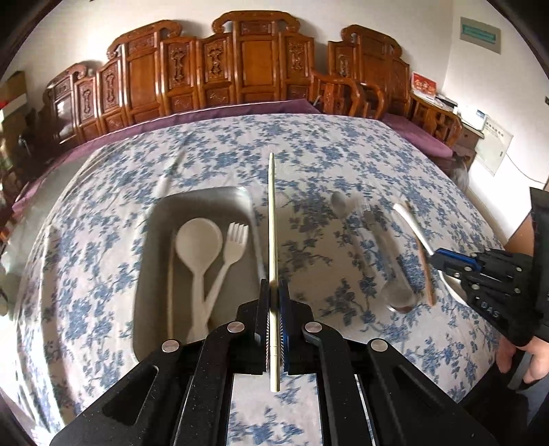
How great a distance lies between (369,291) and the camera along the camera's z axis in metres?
0.226

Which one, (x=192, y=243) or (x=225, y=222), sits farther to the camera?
(x=225, y=222)

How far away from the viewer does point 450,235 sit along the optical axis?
11.38 inches

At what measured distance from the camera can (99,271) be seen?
223 millimetres

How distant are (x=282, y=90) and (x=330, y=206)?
1.103 metres

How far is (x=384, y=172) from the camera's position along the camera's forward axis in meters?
0.401

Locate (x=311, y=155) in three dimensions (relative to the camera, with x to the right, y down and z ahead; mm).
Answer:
(79, -167, 424)

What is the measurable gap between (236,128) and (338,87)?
24.35 inches

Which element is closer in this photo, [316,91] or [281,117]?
[281,117]

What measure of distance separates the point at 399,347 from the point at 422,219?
236mm

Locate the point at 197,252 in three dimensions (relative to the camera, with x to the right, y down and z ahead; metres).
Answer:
(-0.086, 0.021, 0.225)

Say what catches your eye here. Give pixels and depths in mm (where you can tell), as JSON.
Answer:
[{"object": "pale chopstick", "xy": [272, 212]}, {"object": "grey tray", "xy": [151, 241], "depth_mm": 206}, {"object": "white spoon", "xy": [199, 241], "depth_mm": 232}, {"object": "white fork", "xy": [235, 242], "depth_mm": 250}]

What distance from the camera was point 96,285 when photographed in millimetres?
209

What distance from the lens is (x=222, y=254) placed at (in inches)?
9.93

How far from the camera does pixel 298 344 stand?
0.240ft

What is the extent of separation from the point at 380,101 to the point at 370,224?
0.736 metres

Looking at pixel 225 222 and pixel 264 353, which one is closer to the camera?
pixel 264 353

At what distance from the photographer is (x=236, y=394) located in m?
0.151
